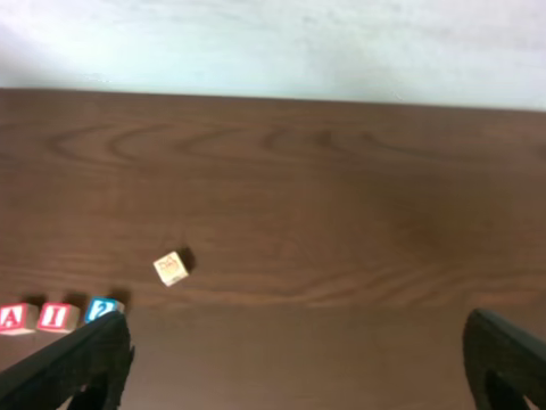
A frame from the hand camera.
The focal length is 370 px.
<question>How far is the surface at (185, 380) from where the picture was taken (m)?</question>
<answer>about 0.448 m</answer>
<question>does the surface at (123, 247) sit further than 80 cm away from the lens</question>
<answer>no</answer>
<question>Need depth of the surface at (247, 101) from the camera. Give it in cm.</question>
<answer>about 63.2 cm</answer>
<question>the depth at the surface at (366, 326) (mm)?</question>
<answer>about 481 mm</answer>
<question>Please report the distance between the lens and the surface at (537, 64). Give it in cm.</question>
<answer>about 58.0 cm</answer>
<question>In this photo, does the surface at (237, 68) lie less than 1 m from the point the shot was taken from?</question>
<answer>yes</answer>
